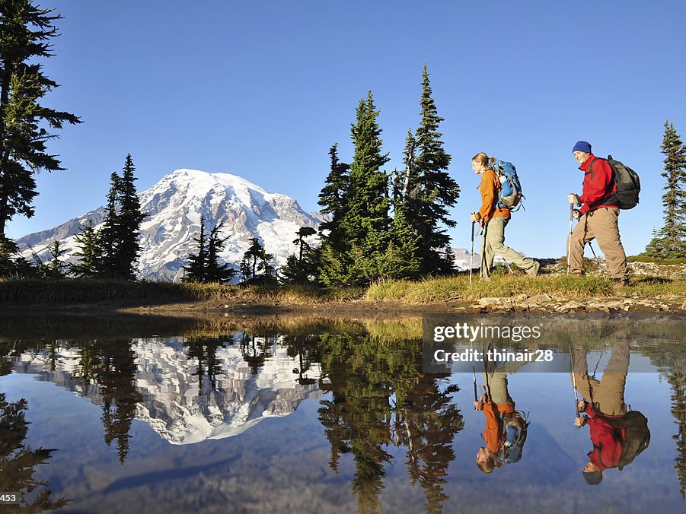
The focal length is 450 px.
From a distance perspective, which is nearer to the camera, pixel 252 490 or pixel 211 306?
pixel 252 490

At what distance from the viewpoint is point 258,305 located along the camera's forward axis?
15.0m

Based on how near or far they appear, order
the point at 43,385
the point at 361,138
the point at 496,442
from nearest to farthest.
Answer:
the point at 496,442
the point at 43,385
the point at 361,138

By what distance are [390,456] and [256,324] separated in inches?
319

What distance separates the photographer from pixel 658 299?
403 inches

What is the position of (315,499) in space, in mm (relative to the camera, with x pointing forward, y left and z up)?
(1708, 103, -915)

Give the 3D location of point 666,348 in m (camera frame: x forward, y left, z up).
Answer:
(4.98, -3.59, -1.01)

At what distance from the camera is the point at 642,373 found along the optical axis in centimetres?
370

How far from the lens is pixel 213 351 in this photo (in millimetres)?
5540

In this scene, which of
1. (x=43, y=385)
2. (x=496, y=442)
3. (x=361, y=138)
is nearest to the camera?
(x=496, y=442)

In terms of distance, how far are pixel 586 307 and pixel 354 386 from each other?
8.34 m

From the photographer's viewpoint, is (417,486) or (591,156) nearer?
(417,486)

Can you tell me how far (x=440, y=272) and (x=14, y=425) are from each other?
24.4 m

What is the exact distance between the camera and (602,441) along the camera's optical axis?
2204mm

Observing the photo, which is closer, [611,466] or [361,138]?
[611,466]

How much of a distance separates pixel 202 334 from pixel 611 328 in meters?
6.67

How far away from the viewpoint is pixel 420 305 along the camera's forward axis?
12.7 meters

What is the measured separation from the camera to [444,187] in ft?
91.4

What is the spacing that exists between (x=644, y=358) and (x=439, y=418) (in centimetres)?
296

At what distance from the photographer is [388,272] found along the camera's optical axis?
57.5 ft

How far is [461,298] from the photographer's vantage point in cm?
1235

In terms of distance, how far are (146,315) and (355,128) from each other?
1230cm

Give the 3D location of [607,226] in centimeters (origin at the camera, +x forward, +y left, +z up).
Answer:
(1036, -610, 71)
